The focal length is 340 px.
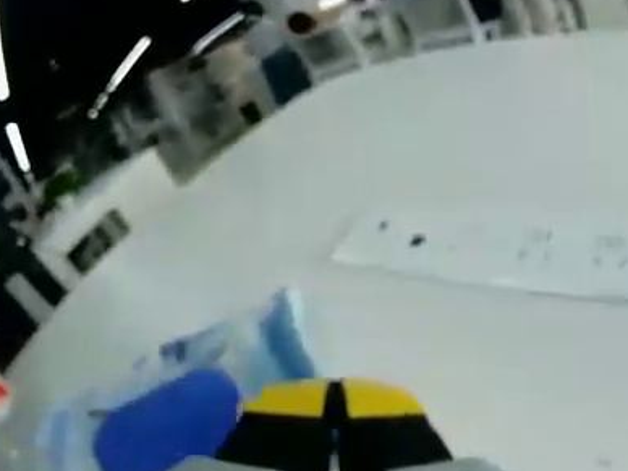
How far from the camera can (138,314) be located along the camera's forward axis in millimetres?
300

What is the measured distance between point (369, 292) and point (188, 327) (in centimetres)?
14.4

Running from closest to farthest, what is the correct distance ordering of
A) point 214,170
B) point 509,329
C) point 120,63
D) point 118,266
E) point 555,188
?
point 509,329
point 555,188
point 118,266
point 214,170
point 120,63

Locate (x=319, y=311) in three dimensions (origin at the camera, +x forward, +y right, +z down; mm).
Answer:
(199, 3, 45)

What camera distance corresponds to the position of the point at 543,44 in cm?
41.8

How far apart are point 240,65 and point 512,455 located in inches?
197.83

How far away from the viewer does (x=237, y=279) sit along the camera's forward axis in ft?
0.882

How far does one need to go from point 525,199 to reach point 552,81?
0.236 meters

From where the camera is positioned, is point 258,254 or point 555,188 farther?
point 258,254

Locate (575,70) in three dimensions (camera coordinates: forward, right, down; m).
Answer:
(0.295, 0.318, -0.202)

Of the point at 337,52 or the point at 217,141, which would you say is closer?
the point at 337,52

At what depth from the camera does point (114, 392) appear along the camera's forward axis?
0.215 meters

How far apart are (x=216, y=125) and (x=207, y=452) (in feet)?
16.305

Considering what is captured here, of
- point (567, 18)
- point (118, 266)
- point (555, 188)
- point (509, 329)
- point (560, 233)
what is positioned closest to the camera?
point (509, 329)

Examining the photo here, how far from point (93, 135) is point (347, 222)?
514.0 cm

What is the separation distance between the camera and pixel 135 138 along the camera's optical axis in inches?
170.31

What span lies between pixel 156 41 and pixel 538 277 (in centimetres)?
529.4

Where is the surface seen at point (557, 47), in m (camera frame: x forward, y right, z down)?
(0.381, 0.381, -0.297)

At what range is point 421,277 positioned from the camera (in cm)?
18.3

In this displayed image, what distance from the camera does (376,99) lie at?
50.0cm

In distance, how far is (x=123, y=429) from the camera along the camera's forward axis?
6.49 inches

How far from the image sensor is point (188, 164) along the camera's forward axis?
4.439 metres

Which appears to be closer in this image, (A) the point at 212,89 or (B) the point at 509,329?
(B) the point at 509,329
